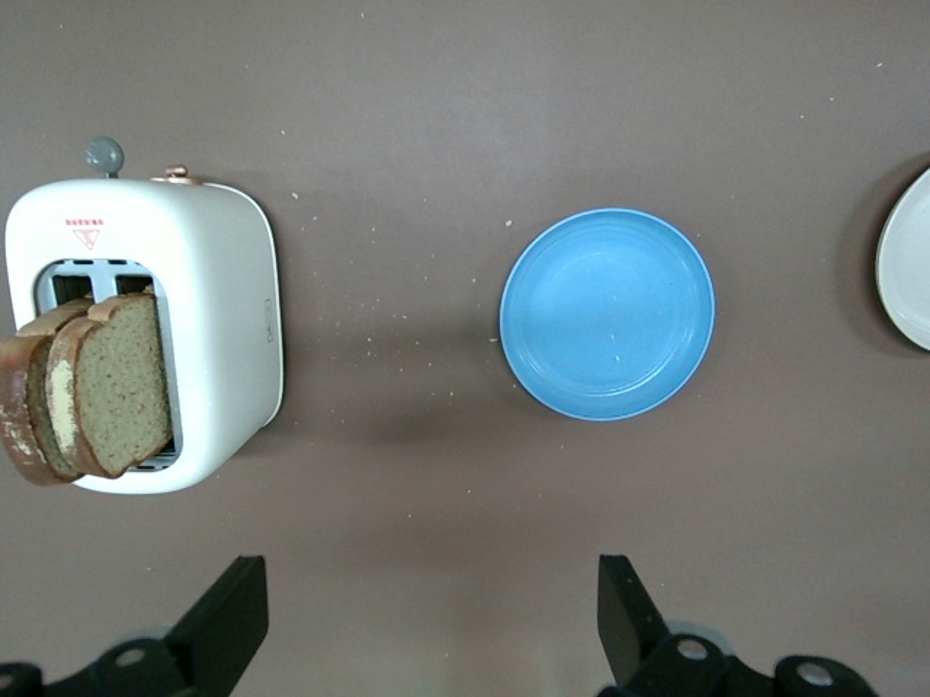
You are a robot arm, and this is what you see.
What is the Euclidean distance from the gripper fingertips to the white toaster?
33.0 centimetres.
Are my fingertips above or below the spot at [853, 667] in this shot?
Above.
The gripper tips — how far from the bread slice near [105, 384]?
27.6 centimetres.
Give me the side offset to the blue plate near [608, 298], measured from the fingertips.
14.0 centimetres to the right.
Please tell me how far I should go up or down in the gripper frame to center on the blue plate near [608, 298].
8.3 centimetres up.
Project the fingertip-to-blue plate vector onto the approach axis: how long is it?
37.7 centimetres.
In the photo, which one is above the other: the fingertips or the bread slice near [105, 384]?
The bread slice near [105, 384].
